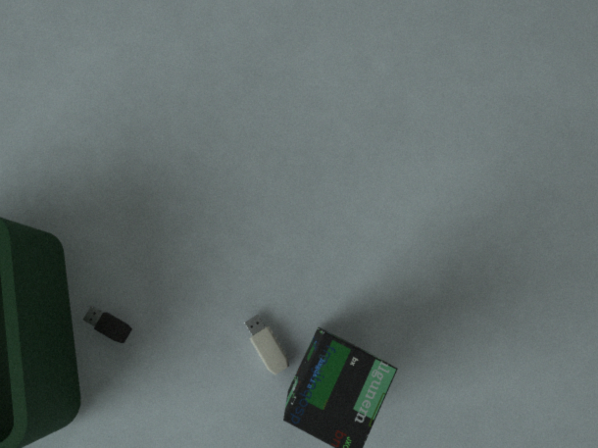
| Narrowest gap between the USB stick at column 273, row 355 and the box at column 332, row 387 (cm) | 0.7 centimetres |
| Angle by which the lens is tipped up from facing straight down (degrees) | 10 deg |
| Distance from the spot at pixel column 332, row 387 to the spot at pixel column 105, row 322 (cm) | 20.4 centimetres |
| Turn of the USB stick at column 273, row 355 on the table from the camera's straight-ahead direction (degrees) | 31 deg |
